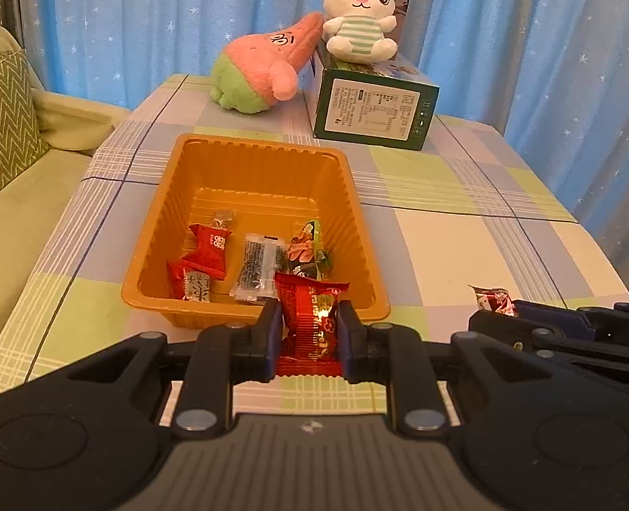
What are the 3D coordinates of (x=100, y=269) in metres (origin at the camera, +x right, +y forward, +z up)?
(-0.222, 0.363, -0.020)

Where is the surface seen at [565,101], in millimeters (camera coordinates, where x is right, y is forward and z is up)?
(676, 826, 393)

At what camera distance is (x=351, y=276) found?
14.71 inches

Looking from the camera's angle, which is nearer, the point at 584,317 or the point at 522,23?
the point at 584,317

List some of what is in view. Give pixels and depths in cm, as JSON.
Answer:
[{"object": "counter", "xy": [478, 238], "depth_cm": 51.9}, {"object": "rabbit plush", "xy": [361, 21], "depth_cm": 54.9}, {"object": "tray", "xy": [149, 248], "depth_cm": 31.4}, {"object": "box", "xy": [374, 113], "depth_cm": 62.1}]

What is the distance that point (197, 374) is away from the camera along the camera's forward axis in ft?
0.253

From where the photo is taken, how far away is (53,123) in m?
1.011

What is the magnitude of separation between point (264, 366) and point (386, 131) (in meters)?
0.617

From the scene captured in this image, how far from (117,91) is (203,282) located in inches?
43.88

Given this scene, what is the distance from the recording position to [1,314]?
0.640 metres

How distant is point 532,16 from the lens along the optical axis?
0.706m

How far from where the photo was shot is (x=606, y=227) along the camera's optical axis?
1044mm

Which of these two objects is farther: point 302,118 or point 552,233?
point 302,118

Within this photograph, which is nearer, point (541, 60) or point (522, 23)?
point (522, 23)

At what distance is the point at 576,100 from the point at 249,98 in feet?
2.747

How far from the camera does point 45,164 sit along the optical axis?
3.207ft

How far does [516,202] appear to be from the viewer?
61.1 cm

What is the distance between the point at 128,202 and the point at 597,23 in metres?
1.097
